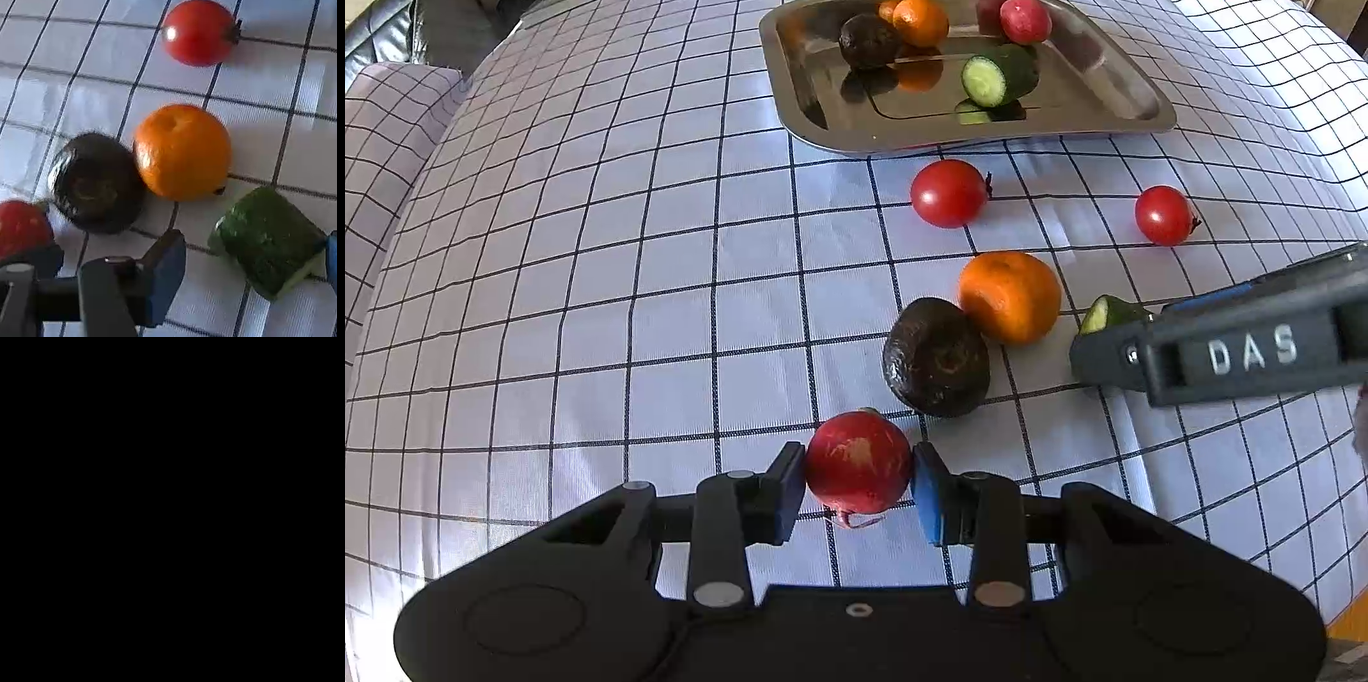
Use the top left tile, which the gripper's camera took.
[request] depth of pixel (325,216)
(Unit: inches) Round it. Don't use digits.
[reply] Seven inches.
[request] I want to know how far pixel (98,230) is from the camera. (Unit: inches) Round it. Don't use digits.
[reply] Eight inches.
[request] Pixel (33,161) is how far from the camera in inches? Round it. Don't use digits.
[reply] Ten inches.
